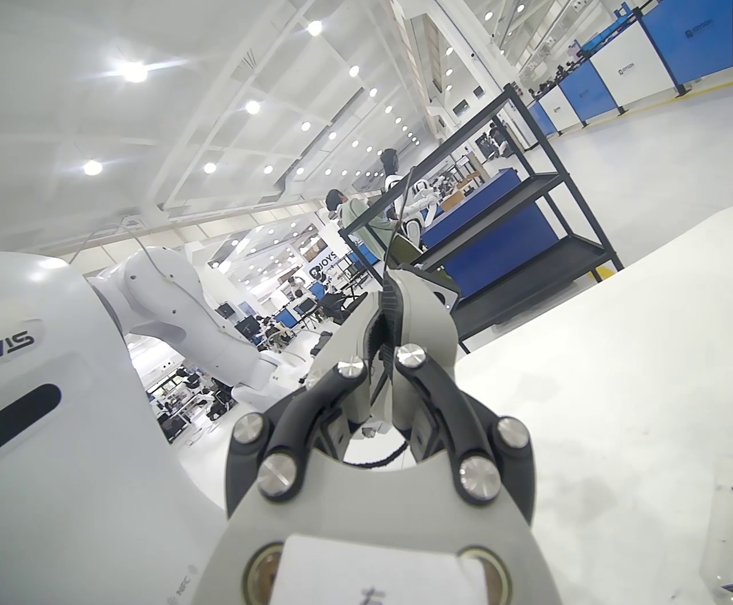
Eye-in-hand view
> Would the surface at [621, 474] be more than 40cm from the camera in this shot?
No
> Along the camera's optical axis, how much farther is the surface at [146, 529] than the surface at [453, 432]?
17.8cm
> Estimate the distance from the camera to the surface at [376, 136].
626.4cm
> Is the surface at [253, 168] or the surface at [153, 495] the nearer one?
The surface at [153, 495]
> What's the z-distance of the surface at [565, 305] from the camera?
51.9cm
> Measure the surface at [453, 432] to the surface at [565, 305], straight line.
57.2cm
